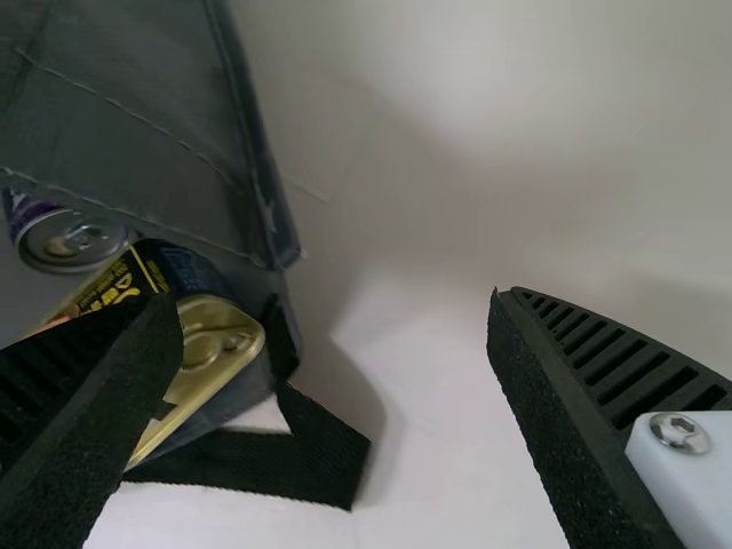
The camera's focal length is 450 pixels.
Judging from the image, how far is point <165, 320> from point <222, 191>? (in cm) Answer: Around 3.4 centimetres
From where this photo was taken, how far away is point <561, 326>? (in cm) Answer: Around 9.5 centimetres
Tell me which of point <327, 100> and point <79, 340> sits nearer to the lens. Answer: Point <79, 340>
Let me know the depth of point <165, 320>. (in cm) Answer: Around 10.7 centimetres
Based on this photo, what's the distance between point <79, 340> and point <561, 326>? (in cm) Answer: Around 9.9 centimetres
What's the difference between how far point <222, 191> is and how far point <79, 460> is from the camera? (in cm) Answer: Around 3.8 centimetres
How far does the camera sit from point <133, 66>? (in cm) Answer: Around 10.4 centimetres
